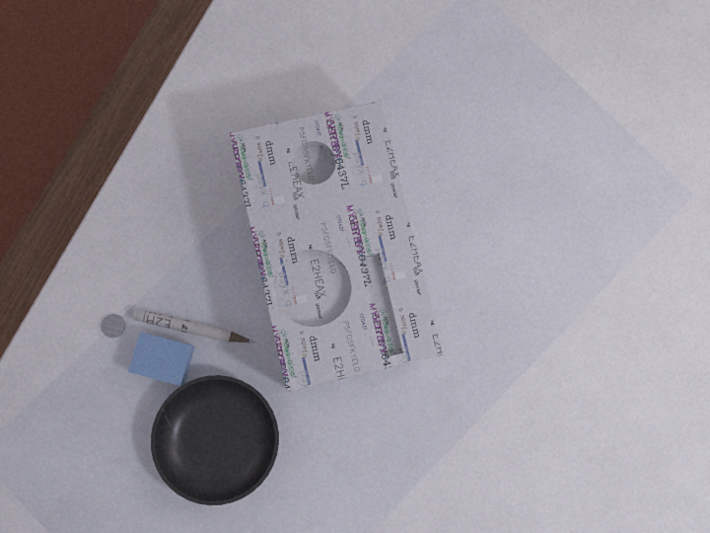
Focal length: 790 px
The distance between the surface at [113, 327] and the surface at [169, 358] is 5.3cm.
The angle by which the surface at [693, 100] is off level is 0 degrees.
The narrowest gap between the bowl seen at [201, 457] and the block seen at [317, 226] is 1.8cm.
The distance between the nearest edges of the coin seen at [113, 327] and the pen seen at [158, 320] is 0.7cm.
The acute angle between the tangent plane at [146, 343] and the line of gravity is 90 degrees.
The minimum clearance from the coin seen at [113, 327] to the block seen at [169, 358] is 1.5cm.
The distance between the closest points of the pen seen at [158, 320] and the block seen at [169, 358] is 0.7cm.
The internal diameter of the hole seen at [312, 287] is 5.4cm.
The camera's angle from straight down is 8 degrees.
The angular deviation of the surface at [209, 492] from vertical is 43 degrees.
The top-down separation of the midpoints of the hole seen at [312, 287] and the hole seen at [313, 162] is 8.9cm.
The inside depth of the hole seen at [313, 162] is 1.6cm.
